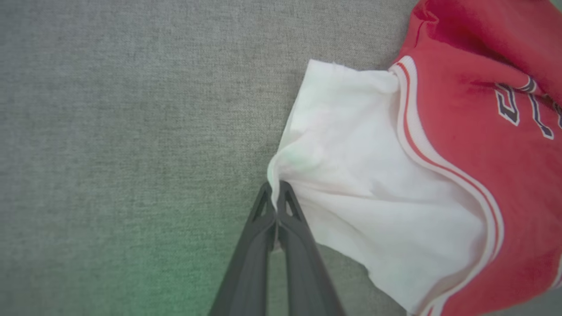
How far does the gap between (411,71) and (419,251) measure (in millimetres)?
99

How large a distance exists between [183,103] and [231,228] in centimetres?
6.4

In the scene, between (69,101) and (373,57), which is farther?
(373,57)

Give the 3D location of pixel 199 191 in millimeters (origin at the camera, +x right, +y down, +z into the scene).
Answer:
(-38, 18, 101)

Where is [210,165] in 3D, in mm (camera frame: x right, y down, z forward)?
(-33, 6, 103)

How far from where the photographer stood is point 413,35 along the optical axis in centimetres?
12.9

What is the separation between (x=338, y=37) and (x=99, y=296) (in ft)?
0.575

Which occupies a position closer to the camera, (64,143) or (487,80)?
(64,143)

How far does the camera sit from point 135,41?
0.344ft

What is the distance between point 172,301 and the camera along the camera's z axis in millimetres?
96

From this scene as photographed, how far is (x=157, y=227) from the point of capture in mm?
97

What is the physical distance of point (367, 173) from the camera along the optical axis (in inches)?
4.58

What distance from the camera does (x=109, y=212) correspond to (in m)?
0.094

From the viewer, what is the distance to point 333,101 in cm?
11.7

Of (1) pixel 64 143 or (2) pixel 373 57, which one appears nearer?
(1) pixel 64 143

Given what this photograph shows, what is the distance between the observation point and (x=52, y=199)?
0.091 m

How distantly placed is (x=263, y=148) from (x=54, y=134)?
9.7cm

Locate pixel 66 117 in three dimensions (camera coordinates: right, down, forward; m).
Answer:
(-0.099, -0.016, 0.095)

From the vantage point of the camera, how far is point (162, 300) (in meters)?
0.095

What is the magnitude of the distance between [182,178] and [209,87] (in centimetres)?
4.7
